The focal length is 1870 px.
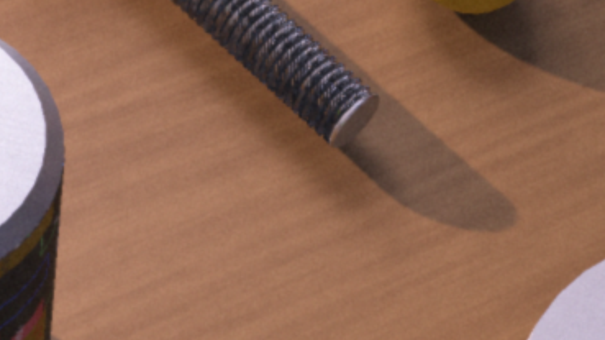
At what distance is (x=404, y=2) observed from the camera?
1.853 ft

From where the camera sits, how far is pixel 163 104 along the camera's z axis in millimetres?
533

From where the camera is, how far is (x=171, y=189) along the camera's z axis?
0.52 m

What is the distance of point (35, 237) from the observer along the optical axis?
376 mm

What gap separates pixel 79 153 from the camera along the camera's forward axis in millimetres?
520
